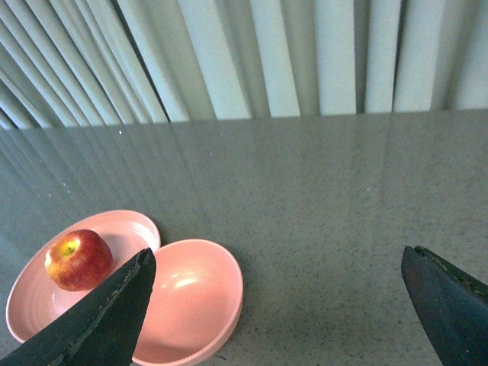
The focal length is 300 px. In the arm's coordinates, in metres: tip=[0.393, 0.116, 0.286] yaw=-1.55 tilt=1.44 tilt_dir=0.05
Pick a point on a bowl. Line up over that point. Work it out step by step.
Bowl: pixel (195, 303)
Where the gripper would land: below the picture
Gap right in the picture ≈ -0.113 m
Gap up in the picture ≈ 0.123 m
Picture right, in the arm's axes = (cos(yaw), sin(yaw)) = (cos(-1.55), sin(-1.55)) = (0.021, -1.000)
Picture up, in the arm's axes = (-sin(yaw), cos(yaw)) = (1.000, 0.021)
Move = gap right × picture right + gap up × picture up = -0.113 × (0.021, -1.000) + 0.123 × (1.000, 0.021) = (0.121, 0.116) m
Target = tip + move = (0.393, 0.116) + (0.121, 0.116) = (0.514, 0.232) m
Length of the move = √(0.121² + 0.116²) = 0.168 m
Lined up before moving (within 0.02 m)? 0.168 ≥ 0.02, so no
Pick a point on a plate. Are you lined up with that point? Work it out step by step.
Plate: pixel (36, 303)
Where the gripper would land: below the picture
Gap right in the picture ≈ -0.326 m
Gap up in the picture ≈ 0.143 m
Picture right, in the arm's axes = (cos(yaw), sin(yaw)) = (cos(-1.55), sin(-1.55)) = (0.021, -1.000)
Picture up, in the arm's axes = (-sin(yaw), cos(yaw)) = (1.000, 0.021)
Move = gap right × picture right + gap up × picture up = -0.326 × (0.021, -1.000) + 0.143 × (1.000, 0.021) = (0.136, 0.329) m
Target = tip + move = (0.393, 0.116) + (0.136, 0.329) = (0.529, 0.445) m
Length of the move = √(0.136² + 0.329²) = 0.356 m
Lined up (within 0.02 m)? 0.356 ≥ 0.02, so no
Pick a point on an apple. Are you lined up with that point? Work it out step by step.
Apple: pixel (78, 262)
Where the gripper would land: below the picture
Gap right in the picture ≈ -0.246 m
Gap up in the picture ≈ 0.159 m
Picture right, in the arm's axes = (cos(yaw), sin(yaw)) = (cos(-1.55), sin(-1.55)) = (0.021, -1.000)
Picture up, in the arm's axes = (-sin(yaw), cos(yaw)) = (1.000, 0.021)
Move = gap right × picture right + gap up × picture up = -0.246 × (0.021, -1.000) + 0.159 × (1.000, 0.021) = (0.154, 0.249) m
Target = tip + move = (0.393, 0.116) + (0.154, 0.249) = (0.547, 0.365) m
Length of the move = √(0.154² + 0.249²) = 0.293 m
Lined up (within 0.02 m)? 0.293 ≥ 0.02, so no
